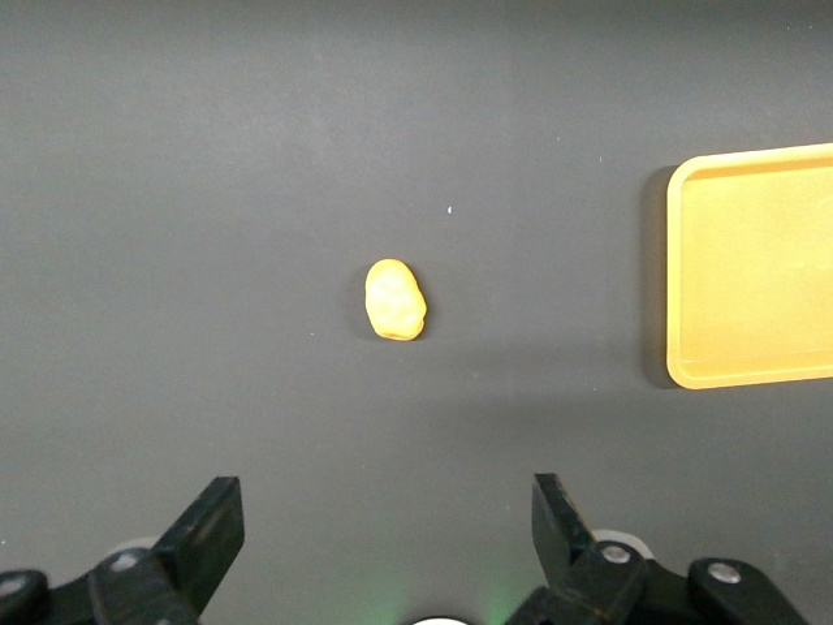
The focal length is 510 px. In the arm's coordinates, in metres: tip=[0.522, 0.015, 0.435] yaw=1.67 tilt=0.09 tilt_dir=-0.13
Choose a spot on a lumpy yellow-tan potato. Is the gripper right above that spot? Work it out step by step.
Lumpy yellow-tan potato: pixel (395, 302)
Going straight down, the gripper lands at: (418, 310)
Error right in the picture ~ -0.025 m
Error up in the picture ~ 0.010 m
Picture right, in the arm's axes = (cos(yaw), sin(yaw)) = (cos(1.67), sin(1.67)) = (-0.099, 0.995)
Picture up, in the arm's axes = (-sin(yaw), cos(yaw)) = (-0.995, -0.099)
Move = error right * picture right + error up * picture up = -0.025 * (-0.099, 0.995) + 0.010 * (-0.995, -0.099) = (-0.007, -0.026) m
New position = tip + move = (0.522, 0.015) + (-0.007, -0.026) = (0.515, -0.011) m
Length of the move = sqrt((-0.007)**2 + (-0.026)**2) = 0.027 m
Lined up (within 0.02 m)? 0.027 >= 0.02, so no
